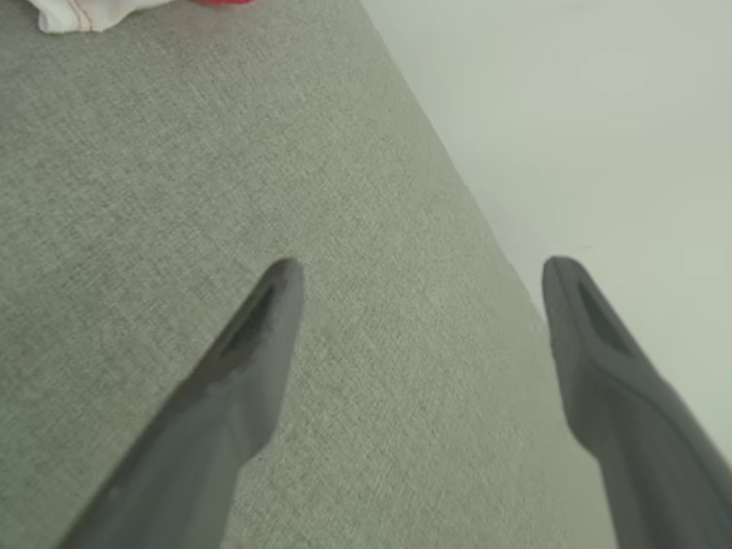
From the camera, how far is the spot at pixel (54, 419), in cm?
14.6 cm.
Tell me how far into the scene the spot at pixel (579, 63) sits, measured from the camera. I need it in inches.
21.4 in.
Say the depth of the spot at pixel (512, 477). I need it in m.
0.306 m.
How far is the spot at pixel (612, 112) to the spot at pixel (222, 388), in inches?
22.5 in.
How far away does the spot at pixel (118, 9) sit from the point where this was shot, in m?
0.188 m.
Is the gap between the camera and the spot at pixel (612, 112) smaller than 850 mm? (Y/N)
Y.
